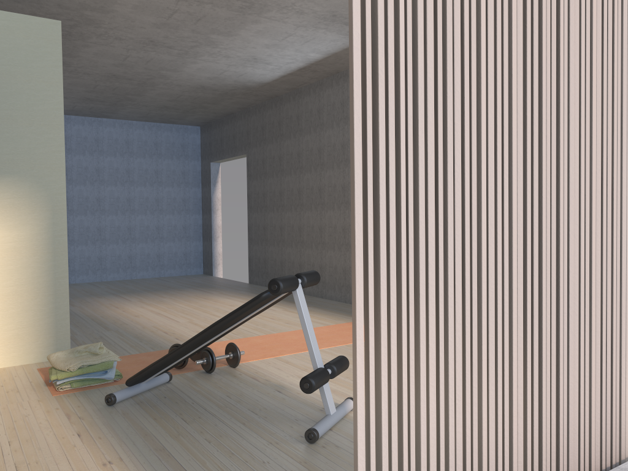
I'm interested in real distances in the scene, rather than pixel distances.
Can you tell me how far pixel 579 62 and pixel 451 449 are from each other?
1.13 m

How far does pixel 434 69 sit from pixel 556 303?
75cm

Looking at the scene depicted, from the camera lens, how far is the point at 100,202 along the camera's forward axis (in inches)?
363

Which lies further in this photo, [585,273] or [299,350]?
[299,350]

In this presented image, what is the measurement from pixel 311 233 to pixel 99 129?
14.7 ft

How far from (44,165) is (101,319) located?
2200 millimetres

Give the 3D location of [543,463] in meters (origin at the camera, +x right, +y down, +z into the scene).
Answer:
(0.62, 0.62, 1.48)

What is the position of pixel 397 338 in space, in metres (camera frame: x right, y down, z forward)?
(0.19, 0.23, 1.23)

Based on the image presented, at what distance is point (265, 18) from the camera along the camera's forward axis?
471cm

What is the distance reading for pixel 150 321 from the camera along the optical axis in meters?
5.53

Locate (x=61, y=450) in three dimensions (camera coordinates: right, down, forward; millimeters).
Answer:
(-1141, 969, 2452)

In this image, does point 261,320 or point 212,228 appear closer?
point 261,320

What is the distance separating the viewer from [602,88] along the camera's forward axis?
1.63 m

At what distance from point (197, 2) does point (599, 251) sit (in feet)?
12.4

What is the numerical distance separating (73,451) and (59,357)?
3.84 feet

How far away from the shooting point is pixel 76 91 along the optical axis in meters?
7.29

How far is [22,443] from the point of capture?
253cm

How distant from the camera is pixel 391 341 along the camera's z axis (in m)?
1.18

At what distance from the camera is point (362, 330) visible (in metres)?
1.12

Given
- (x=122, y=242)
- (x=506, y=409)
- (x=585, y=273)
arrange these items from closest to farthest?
(x=506, y=409) < (x=585, y=273) < (x=122, y=242)

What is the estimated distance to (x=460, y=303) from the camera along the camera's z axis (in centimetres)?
129

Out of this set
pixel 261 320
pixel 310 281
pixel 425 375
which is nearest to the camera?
pixel 425 375
